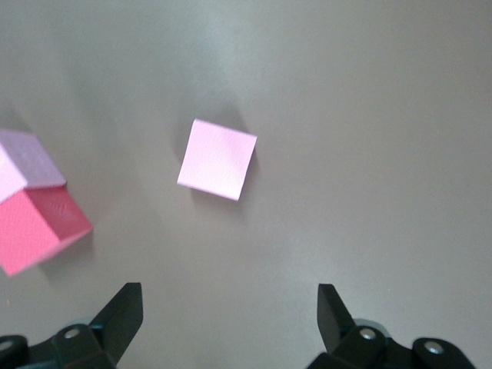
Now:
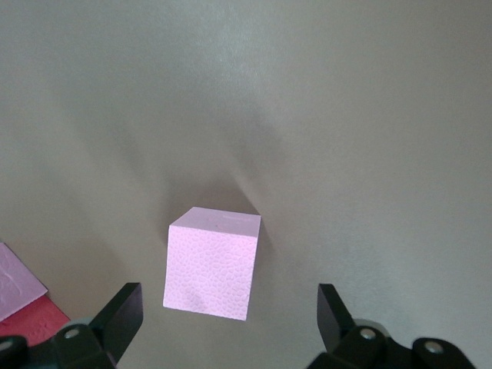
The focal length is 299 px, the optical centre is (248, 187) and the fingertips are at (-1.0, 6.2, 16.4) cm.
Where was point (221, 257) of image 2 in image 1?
[229, 146]
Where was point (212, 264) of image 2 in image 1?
[223, 150]
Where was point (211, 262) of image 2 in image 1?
[223, 148]
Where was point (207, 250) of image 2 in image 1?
[220, 140]
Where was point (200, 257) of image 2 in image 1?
[215, 143]
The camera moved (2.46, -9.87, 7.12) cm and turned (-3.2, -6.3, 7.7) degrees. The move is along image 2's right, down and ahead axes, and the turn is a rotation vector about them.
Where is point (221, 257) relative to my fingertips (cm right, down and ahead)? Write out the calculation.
In image 1: (229, 146)
Lens distortion: small
Without the rotation = (229, 146) rotated by (3.2, 6.3, -7.7) degrees = (255, 130)
Disparity in y = 130 − 257 = -127 px
Pixels from centre = 130 − 187 = -57 px
Depth = (focal length × move down − pixels from centre × move ahead) / disparity = (299 × (-9.87) − (-57) × 7.12) / (-127) = (-2951.13 − (-405.84)) / (-127) = -2545.29 / (-127) = 20.0 cm
Right of the camera = (x − centre x) × depth / focal length = (221 − 248) × 20.0 / 299 = -1.8 cm
Down from the camera = (y − centre y) × depth / focal length = (257 − 187) × 20.0 / 299 = 4.7 cm
From the fingertips = (right, down, depth) − fingertips = (-1.8, 4.7, 20.0) − (-1.0, 6.2, 16.4) = (-0.8, -1.5, 3.6) cm
Between the fingers? no
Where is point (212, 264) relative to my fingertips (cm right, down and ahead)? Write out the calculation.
In image 1: (223, 150)
Lens distortion: small
Without the rotation = (223, 150) rotated by (3.2, 6.3, -7.7) degrees = (250, 135)
Disparity in y = 135 − 264 = -129 px
Pixels from centre = 135 − 187 = -52 px
Depth = (focal length × move down − pixels from centre × move ahead) / disparity = (299 × (-9.87) − (-52) × 7.12) / (-129) = (-2951.13 − (-370.24)) / (-129) = -2580.89 / (-129) = 20.0 cm
Right of the camera = (x − centre x) × depth / focal length = (212 − 248) × 20.0 / 299 = -2.4 cm
Down from the camera = (y − centre y) × depth / focal length = (264 − 187) × 20.0 / 299 = 5.2 cm
From the fingertips = (right, down, depth) − fingertips = (-2.4, 5.2, 20.0) − (-1.0, 6.2, 16.4) = (-1.4, -1.0, 3.6) cm
Between the fingers? no
